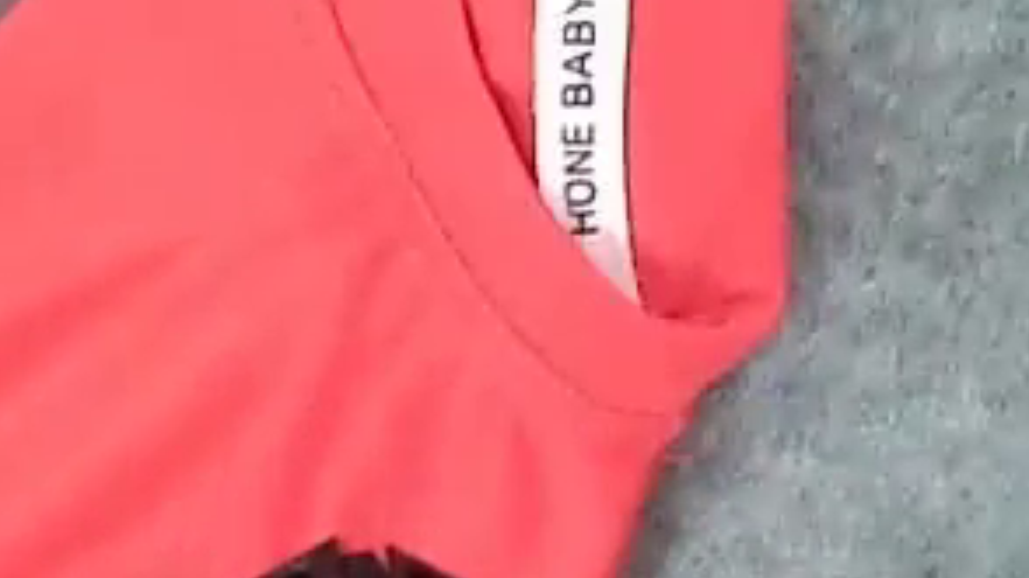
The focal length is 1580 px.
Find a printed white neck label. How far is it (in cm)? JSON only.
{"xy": [582, 64], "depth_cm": 19.3}
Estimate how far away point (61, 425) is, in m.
0.218
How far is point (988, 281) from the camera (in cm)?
22.0
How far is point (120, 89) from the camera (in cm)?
20.7
